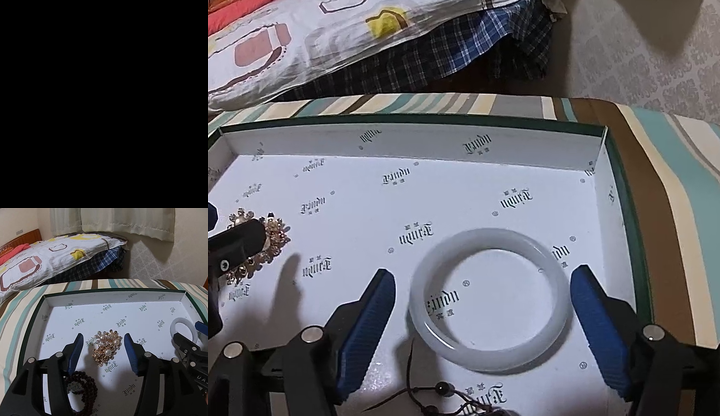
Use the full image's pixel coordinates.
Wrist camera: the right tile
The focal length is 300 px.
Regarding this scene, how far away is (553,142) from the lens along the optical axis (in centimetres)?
16.8

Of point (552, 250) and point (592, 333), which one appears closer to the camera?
point (592, 333)

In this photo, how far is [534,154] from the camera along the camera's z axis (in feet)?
0.579

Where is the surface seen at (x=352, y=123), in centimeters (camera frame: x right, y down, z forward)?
(-7.5, -5.6, 18.6)

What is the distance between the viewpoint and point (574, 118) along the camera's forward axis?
234mm

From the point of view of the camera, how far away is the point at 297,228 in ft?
0.552

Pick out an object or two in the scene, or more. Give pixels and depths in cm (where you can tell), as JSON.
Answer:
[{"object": "cord", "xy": [465, 399]}, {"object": "white jade bangle", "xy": [489, 307]}, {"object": "brooch", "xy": [272, 239], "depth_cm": 16.3}]

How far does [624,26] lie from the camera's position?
0.534 meters

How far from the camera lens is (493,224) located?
0.159 m

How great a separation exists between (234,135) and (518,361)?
0.941 ft

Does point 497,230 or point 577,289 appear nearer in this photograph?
point 577,289

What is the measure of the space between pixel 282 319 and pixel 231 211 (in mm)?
117

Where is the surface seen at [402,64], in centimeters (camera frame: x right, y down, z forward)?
(-13.6, -30.7, 58.3)

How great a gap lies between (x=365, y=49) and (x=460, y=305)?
52.9 centimetres

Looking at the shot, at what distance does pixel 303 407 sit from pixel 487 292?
0.322ft

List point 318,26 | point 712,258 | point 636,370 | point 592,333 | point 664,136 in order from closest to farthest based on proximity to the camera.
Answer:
1. point 636,370
2. point 592,333
3. point 712,258
4. point 664,136
5. point 318,26

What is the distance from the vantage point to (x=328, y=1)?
1.750ft

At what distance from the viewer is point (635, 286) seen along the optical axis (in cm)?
10.2
